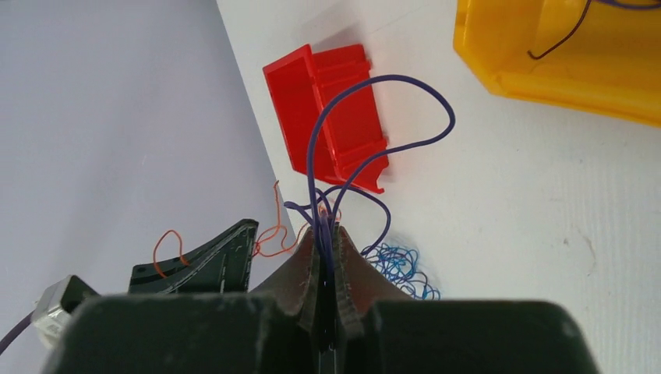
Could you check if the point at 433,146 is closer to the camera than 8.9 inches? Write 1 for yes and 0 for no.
0
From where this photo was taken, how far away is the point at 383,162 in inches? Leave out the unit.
16.1
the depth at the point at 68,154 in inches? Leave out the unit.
24.2
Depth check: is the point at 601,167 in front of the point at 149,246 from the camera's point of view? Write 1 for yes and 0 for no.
1
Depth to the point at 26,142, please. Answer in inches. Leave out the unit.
22.9
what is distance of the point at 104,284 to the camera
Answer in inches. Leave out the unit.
26.0
